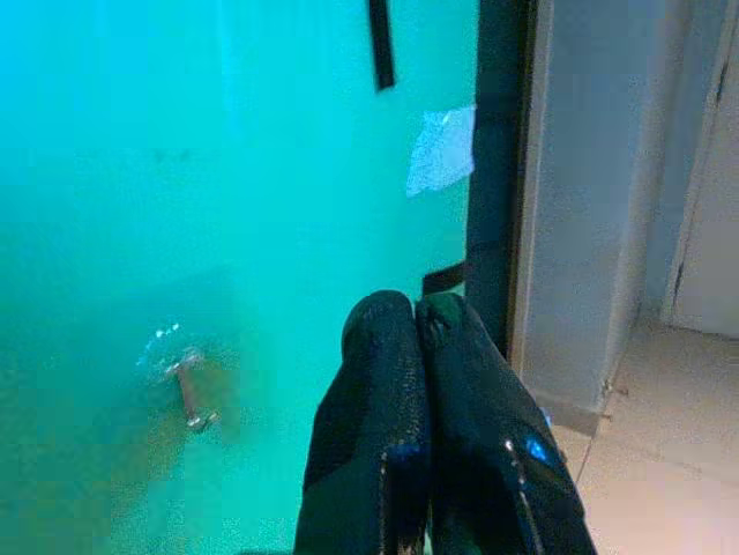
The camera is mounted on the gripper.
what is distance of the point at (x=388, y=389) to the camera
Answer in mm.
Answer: 66 millimetres.
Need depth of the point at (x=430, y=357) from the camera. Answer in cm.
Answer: 7.5 centimetres.
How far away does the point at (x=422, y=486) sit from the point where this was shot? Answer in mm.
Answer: 62 millimetres.
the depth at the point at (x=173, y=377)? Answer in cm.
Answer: 15.4 centimetres.
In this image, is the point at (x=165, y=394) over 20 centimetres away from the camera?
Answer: No.
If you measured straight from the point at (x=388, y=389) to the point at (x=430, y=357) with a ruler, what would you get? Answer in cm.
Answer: 1.2 centimetres.
